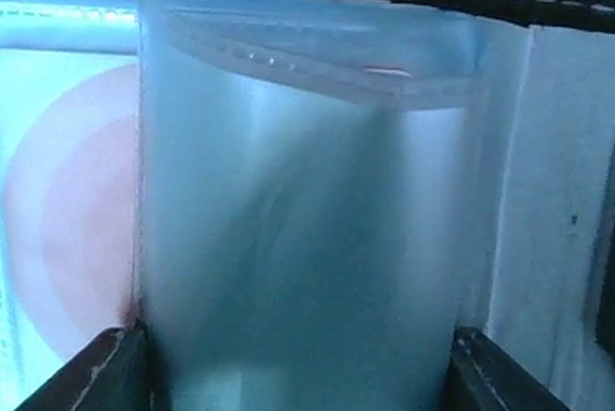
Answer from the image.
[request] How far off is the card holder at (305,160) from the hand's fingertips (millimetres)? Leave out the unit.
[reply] 36
